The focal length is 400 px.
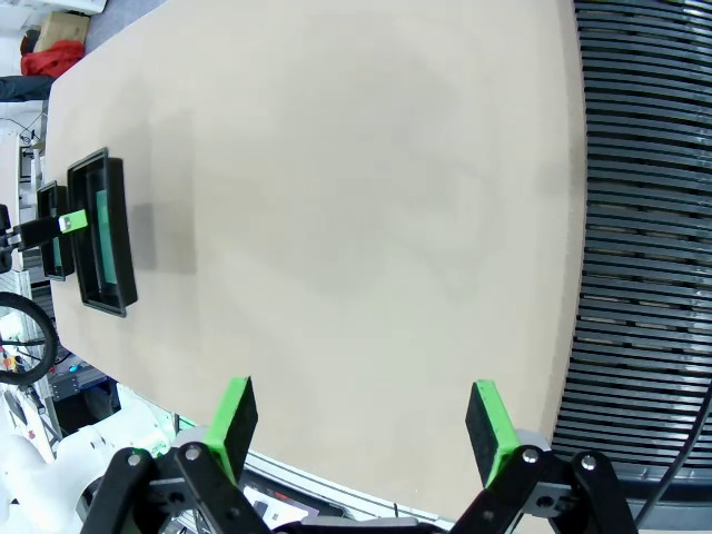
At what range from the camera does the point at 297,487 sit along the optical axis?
0.628 m

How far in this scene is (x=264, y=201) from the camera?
1.258 ft

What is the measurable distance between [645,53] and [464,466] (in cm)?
37.1

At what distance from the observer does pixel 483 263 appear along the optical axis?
297 mm

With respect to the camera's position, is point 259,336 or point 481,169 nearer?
point 481,169

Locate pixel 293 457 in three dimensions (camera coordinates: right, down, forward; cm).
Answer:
(-7.3, 20.8, 42.6)

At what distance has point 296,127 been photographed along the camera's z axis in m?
0.353

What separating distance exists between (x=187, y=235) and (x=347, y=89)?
25.6 cm

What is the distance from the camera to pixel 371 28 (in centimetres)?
30.2

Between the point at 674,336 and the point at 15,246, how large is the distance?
655 mm

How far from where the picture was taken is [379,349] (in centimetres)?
35.1

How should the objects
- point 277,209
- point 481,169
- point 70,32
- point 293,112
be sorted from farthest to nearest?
1. point 70,32
2. point 277,209
3. point 293,112
4. point 481,169

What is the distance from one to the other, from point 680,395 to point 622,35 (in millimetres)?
262

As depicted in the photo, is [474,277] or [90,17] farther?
[90,17]

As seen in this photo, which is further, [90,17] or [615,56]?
[90,17]

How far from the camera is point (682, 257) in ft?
0.670

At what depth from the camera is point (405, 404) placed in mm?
348

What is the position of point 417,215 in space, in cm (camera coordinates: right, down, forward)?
(5.0, -5.0, 31.4)

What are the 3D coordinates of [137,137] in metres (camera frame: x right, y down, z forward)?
(-0.303, -0.194, 0.472)

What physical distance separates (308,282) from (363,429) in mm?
155

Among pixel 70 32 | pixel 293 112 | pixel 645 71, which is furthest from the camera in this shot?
pixel 70 32

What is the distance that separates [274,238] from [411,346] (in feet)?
0.549

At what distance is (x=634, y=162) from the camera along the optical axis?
214mm
